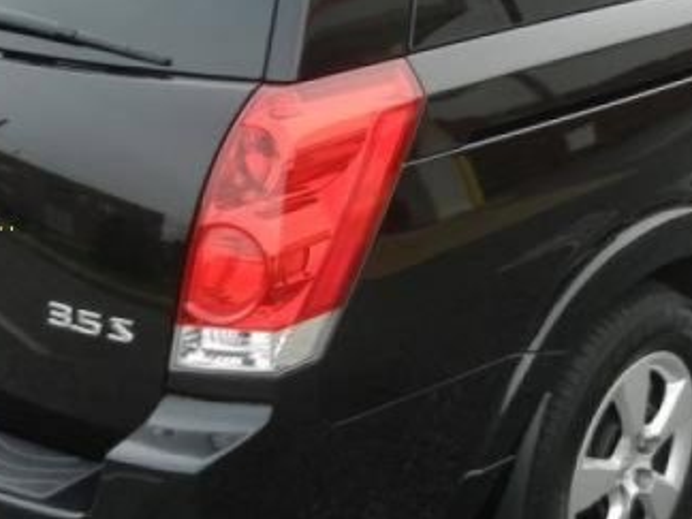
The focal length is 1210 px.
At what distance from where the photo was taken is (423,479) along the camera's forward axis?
2.03 metres

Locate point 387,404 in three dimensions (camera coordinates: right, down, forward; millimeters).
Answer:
(67, 223, 1927)

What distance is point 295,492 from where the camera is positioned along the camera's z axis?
1868 mm

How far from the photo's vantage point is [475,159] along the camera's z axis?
1932mm

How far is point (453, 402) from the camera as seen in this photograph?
2.02 m

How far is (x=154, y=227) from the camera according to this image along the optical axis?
1816mm

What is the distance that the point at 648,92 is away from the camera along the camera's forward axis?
222 centimetres

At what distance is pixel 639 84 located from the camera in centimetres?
220

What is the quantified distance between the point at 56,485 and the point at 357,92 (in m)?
0.76

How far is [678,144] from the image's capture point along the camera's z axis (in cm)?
230

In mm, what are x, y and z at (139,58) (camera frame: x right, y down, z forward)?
(-317, -311, 1866)

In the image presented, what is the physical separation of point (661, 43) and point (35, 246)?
1188mm

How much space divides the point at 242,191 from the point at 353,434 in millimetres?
420

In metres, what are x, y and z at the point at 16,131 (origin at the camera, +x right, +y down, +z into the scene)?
(-0.52, -0.20, 1.92)

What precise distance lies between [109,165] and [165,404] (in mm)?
365

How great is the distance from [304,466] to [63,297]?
1.49ft

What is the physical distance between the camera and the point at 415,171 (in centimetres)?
186

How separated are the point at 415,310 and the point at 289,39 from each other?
0.47 meters
